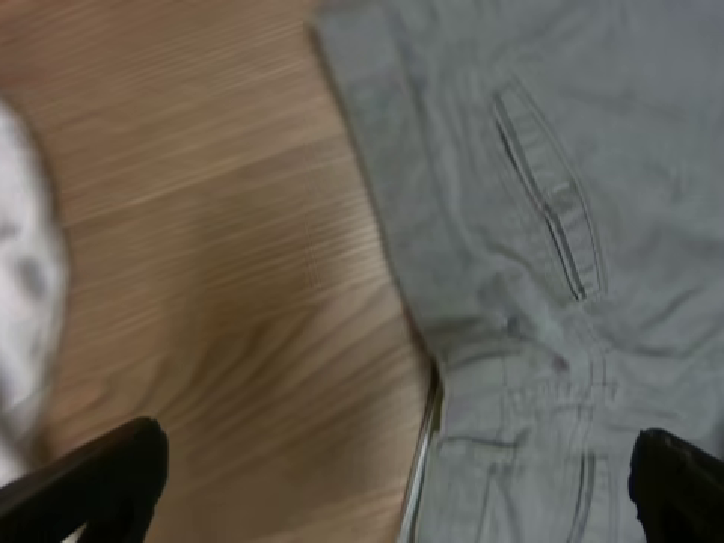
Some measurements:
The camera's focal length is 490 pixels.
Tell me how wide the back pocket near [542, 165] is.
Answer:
about 30mm
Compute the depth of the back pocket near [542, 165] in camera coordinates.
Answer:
about 297mm
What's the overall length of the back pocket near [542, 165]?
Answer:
about 136mm
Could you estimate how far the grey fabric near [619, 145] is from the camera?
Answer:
about 300mm
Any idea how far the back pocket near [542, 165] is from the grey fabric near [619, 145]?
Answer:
about 50mm
